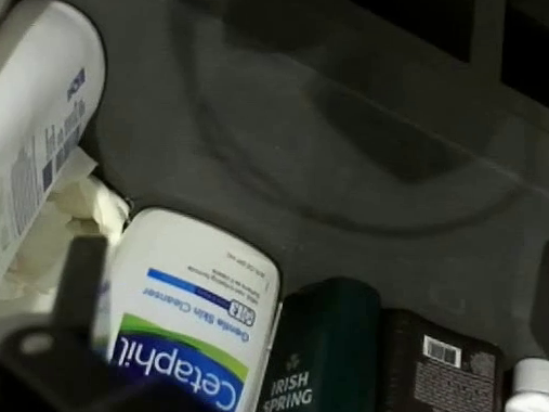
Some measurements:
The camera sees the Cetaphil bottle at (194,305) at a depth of 16.8in.
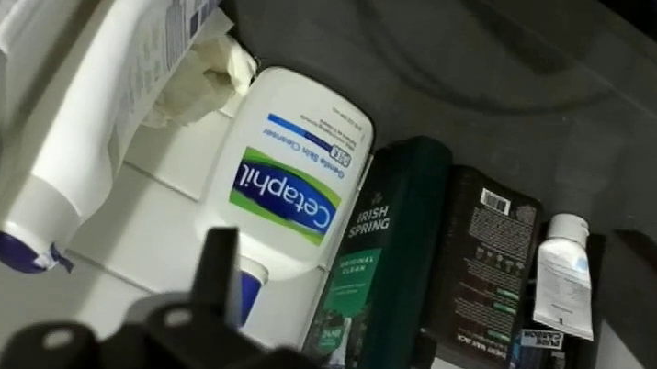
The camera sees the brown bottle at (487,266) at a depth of 19.0in.
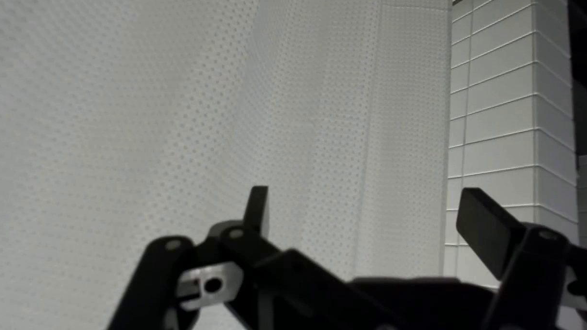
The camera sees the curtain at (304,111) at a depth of 23.1in.
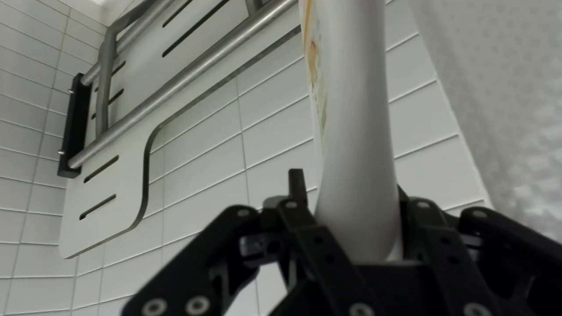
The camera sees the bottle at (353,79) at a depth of 5.6in.
